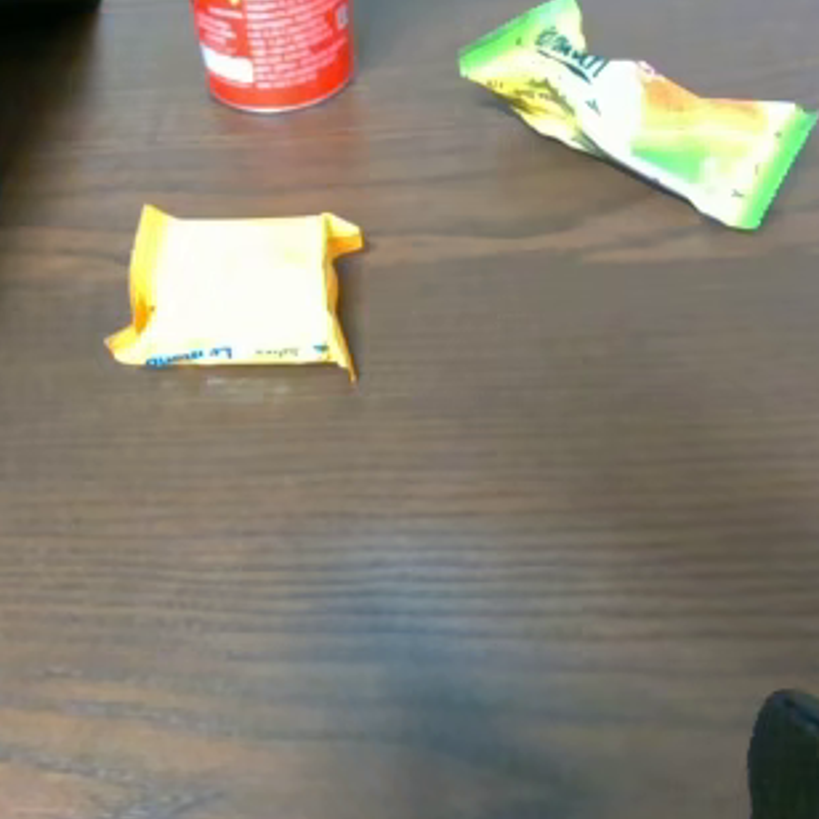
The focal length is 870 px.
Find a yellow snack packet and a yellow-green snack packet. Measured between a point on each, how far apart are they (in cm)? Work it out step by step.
Yellow snack packet: at (235, 285), depth ≈ 27.7 cm
Yellow-green snack packet: at (713, 147), depth ≈ 30.1 cm
Offset in the image plane ≈ 17.4 cm
Depth offset = 30.1 − 27.7 = 2.4 cm
Total distance = √(offset in the image plane² + depth offset²) = √(17.4² + 2.4²) = 17.6 cm
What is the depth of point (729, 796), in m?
0.193
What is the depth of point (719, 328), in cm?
27.6
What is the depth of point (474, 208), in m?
0.321
